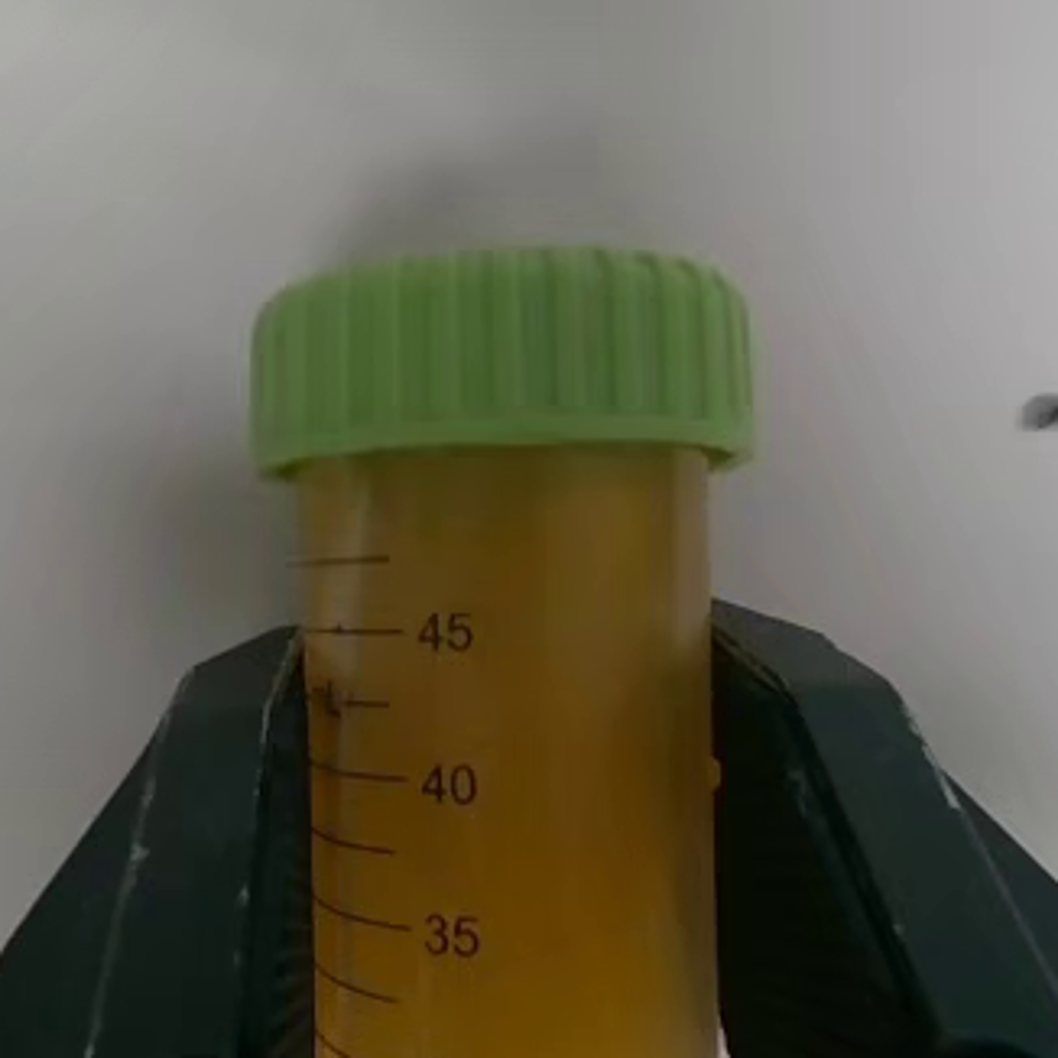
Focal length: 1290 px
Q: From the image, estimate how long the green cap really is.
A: about 3.4 centimetres
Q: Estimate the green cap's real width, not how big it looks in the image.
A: about 1.2 centimetres
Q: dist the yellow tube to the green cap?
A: about 3.1 centimetres
